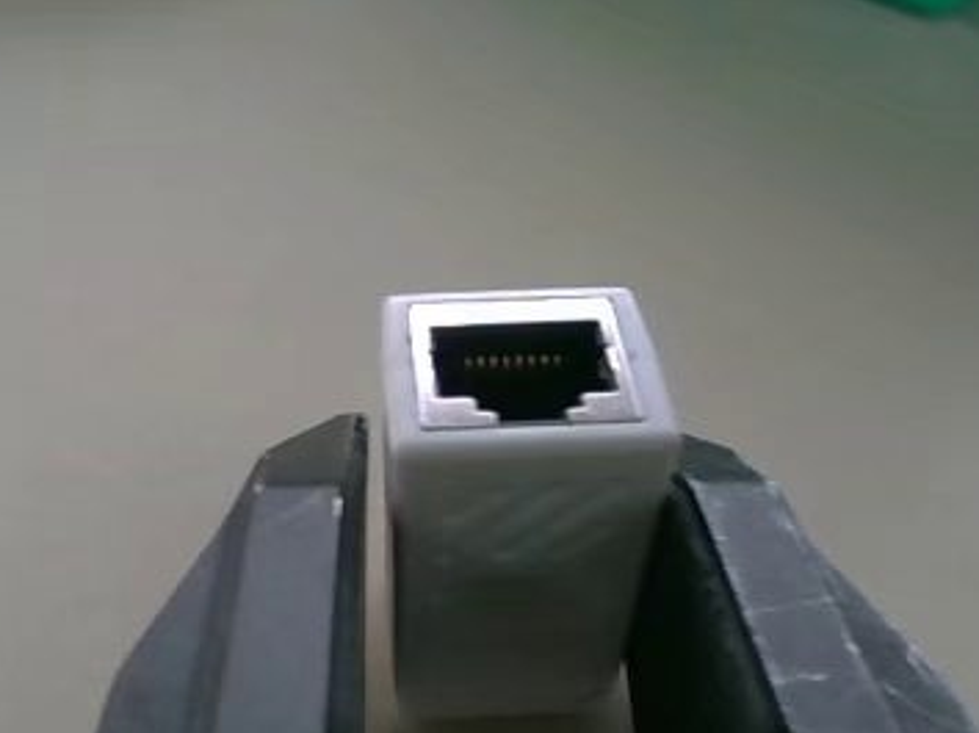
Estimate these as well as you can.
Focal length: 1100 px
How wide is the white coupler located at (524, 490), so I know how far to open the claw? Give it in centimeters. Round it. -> 2 cm
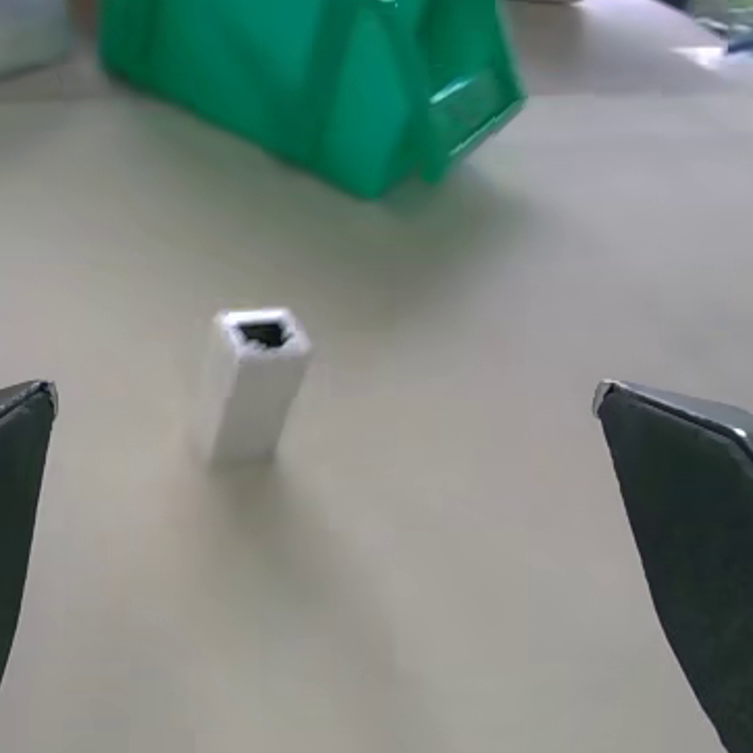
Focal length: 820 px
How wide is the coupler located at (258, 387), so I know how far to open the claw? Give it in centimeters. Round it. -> 2 cm
